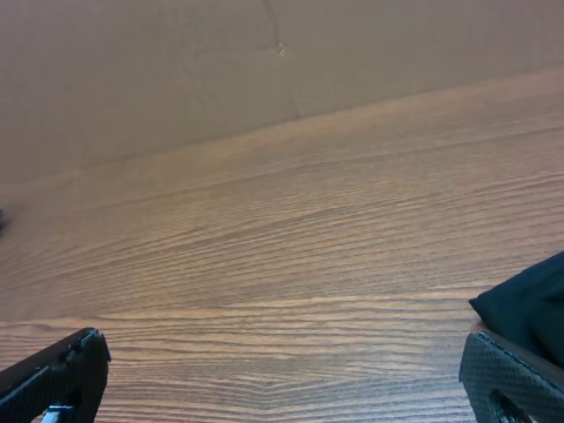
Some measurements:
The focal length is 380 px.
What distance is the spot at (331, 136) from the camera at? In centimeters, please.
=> ~54.1 cm
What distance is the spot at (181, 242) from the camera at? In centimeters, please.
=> ~44.2 cm
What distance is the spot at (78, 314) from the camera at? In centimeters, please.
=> ~39.2 cm
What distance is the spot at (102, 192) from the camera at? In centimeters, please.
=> ~62.3 cm
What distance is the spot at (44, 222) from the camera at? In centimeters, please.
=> ~59.4 cm
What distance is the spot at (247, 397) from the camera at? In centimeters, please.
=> ~26.6 cm
